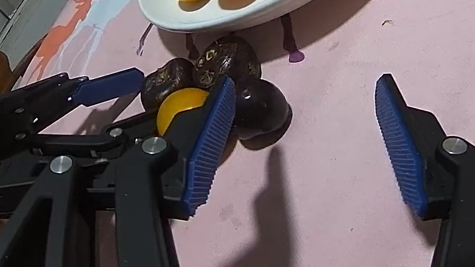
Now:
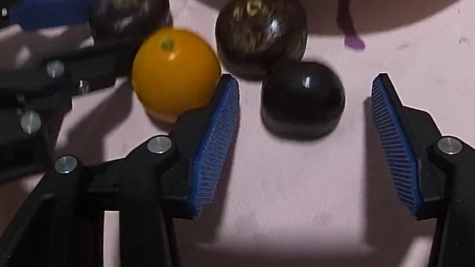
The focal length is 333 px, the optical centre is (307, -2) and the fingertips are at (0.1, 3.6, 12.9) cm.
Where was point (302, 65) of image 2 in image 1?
[244, 85]
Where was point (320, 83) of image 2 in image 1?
[258, 94]
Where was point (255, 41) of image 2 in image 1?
[211, 78]
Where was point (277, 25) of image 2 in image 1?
[226, 62]
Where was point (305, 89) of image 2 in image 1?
[247, 101]
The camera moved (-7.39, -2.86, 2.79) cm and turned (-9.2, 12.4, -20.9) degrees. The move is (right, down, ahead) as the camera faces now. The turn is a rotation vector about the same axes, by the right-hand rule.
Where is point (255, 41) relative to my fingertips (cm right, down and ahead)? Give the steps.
Same point in image 1: (211, 78)
Lens distortion: small
With the camera's turn undone = (211, 78) rotated by (9.2, -12.4, 20.9) degrees = (115, -27)
Parallax in x = 115 - 255 = -140 px
Pixels from centre = 115 - 307 = -192 px
Depth = (focal length × move right - pixels from centre × move ahead) / parallax = (333 × (-7.39) - (-192) × 2.79) / (-140) = (-2460.87 - (-535.68)) / (-140) = -1925.19 / (-140) = 13.8 cm
Right of the camera = (x - centre x) × depth / focal length = (255 - 307) × 13.8 / 333 = -2.2 cm
Down from the camera = (y - centre y) × depth / focal length = (41 - (-2)) × 13.8 / 333 = 1.8 cm
Offset = (right, down, depth) - fingertips = (-2.2, 1.8, 13.8) - (0.1, 3.6, 12.9) = (-2.3, -1.8, 0.9) cm
Would the fingertips close on that exact spot? maybe
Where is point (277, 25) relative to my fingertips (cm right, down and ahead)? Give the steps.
Same point in image 1: (226, 62)
Lens distortion: small
With the camera's turn undone = (226, 62) rotated by (9.2, -12.4, 20.9) degrees = (137, -37)
Parallax in x = 137 - 277 = -140 px
Pixels from centre = 137 - 307 = -170 px
Depth = (focal length × move right - pixels from centre × move ahead) / parallax = (333 × (-7.39) - (-170) × 2.79) / (-140) = (-2460.87 - (-474.3)) / (-140) = -1986.57 / (-140) = 14.2 cm
Right of the camera = (x - centre x) × depth / focal length = (277 - 307) × 14.2 / 333 = -1.3 cm
Down from the camera = (y - centre y) × depth / focal length = (25 - (-2)) × 14.2 / 333 = 1.2 cm
Offset = (right, down, depth) - fingertips = (-1.3, 1.2, 14.2) - (0.1, 3.6, 12.9) = (-1.4, -2.4, 1.3) cm
Would the fingertips close on that exact spot? no
